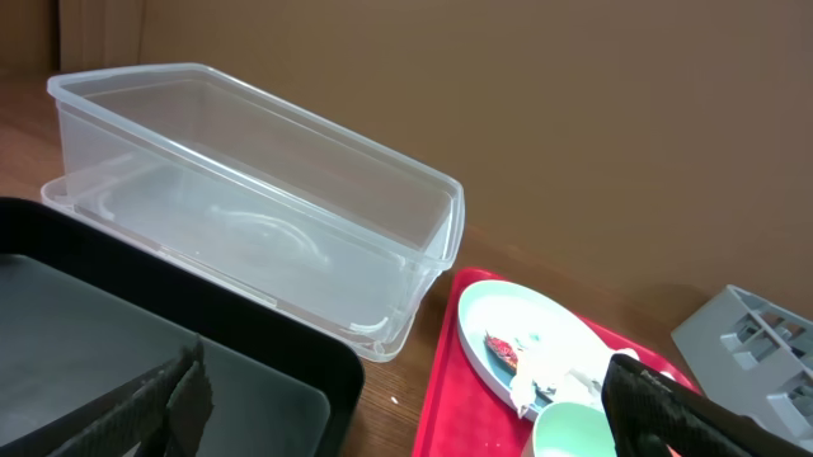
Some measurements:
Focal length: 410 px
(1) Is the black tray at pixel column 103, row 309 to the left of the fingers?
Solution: Yes.
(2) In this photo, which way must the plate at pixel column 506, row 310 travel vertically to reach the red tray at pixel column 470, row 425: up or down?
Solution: Down.
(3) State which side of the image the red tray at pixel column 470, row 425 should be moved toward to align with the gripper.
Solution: Left.
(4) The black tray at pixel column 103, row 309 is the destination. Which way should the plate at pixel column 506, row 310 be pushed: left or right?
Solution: Left.
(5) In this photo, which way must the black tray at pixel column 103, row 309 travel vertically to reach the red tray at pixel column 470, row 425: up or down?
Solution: Down.
